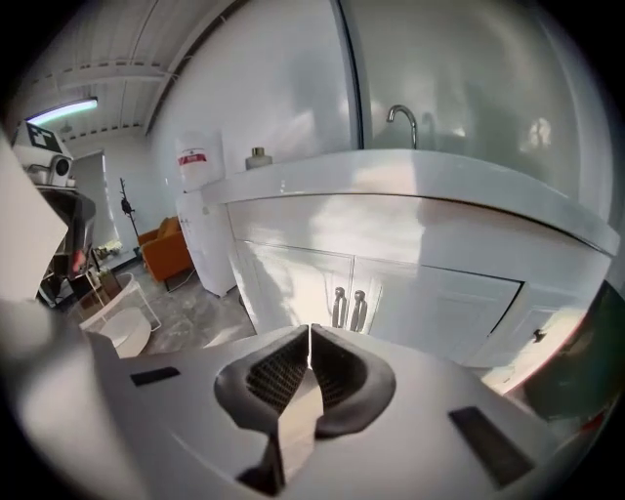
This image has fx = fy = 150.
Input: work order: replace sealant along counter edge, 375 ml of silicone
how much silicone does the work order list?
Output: 375 ml
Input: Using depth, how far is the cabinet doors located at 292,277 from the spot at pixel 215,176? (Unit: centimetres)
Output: 110
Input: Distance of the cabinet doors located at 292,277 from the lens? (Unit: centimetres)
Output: 30
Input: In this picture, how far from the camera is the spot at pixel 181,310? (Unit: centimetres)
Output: 90
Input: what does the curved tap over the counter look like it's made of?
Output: shiny metal, probably chrome
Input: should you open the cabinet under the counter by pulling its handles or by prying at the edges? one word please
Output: pulling
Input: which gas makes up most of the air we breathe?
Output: nitrogen
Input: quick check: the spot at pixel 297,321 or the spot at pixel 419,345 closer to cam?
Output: spot at pixel 419,345
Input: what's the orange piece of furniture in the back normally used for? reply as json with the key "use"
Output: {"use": "sitting"}
